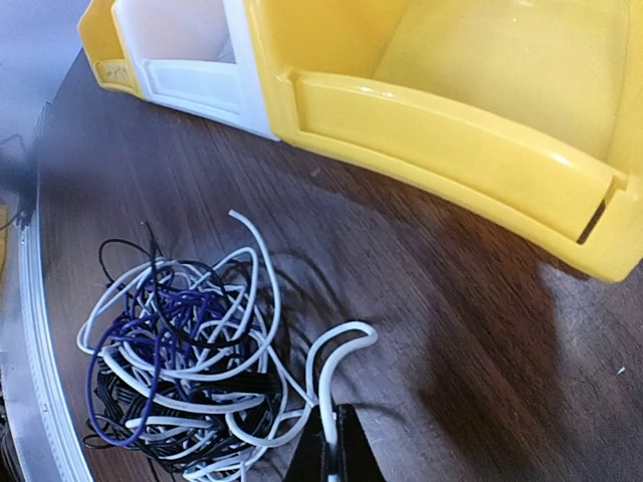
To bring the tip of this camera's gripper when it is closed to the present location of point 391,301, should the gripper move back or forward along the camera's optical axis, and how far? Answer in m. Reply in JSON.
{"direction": "forward", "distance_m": 0.029}

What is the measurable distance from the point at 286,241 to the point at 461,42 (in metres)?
0.12

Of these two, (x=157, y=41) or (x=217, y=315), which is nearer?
(x=217, y=315)

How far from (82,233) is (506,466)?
35.3 cm

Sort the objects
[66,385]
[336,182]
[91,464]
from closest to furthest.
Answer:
[336,182] < [91,464] < [66,385]

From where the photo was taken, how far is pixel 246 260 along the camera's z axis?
0.16m

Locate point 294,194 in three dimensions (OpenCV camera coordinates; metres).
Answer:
(-0.014, -0.020, 0.149)

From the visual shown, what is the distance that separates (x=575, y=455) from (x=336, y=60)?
166mm

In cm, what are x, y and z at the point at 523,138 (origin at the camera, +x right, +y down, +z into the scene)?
(4.5, -2.3, 6.7)

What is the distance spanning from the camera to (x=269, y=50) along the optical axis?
92 millimetres

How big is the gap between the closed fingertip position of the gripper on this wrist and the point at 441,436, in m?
0.04

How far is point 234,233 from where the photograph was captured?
6.44 inches

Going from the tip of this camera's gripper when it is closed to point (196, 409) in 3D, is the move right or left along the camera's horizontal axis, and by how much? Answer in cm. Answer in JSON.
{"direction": "left", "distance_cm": 4.8}

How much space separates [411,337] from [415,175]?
0.06 m

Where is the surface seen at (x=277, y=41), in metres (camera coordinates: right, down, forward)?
(-0.015, -0.059, 0.090)

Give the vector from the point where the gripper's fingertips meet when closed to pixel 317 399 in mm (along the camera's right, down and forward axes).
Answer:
(-5, 10, 36)

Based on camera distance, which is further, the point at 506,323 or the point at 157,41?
the point at 157,41

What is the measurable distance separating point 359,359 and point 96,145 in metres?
0.33

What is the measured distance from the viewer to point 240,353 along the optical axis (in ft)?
0.43

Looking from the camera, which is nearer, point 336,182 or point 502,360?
point 502,360

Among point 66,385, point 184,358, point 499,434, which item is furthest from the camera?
point 66,385

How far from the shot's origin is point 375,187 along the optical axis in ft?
0.43

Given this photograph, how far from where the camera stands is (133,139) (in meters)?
0.24

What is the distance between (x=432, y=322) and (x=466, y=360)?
18 millimetres

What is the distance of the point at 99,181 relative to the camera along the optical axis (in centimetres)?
26.1

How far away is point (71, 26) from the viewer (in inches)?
17.07

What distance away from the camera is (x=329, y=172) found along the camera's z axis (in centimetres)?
14.3
